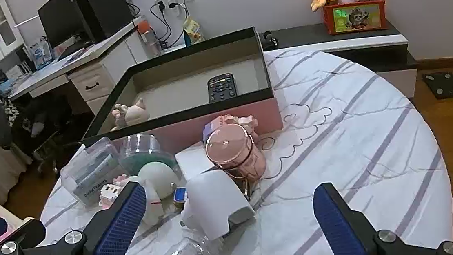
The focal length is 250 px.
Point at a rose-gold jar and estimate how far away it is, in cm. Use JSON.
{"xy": [232, 150], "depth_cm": 23.0}
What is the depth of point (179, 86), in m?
0.47
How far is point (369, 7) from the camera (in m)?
1.00
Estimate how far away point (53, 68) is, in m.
1.40
